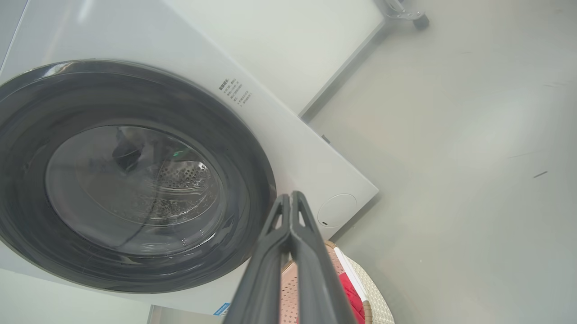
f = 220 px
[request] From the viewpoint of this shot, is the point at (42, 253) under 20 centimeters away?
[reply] No.
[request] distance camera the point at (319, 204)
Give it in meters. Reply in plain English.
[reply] In this image, the depth of the point at (319, 204) is roughly 0.52 meters.
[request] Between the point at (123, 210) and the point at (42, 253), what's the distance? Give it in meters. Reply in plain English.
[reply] The real-world distance between the point at (123, 210) and the point at (42, 253) is approximately 0.14 meters.
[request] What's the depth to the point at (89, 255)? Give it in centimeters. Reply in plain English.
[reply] The depth of the point at (89, 255) is 42 centimeters.
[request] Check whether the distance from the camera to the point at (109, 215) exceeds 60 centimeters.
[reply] No.
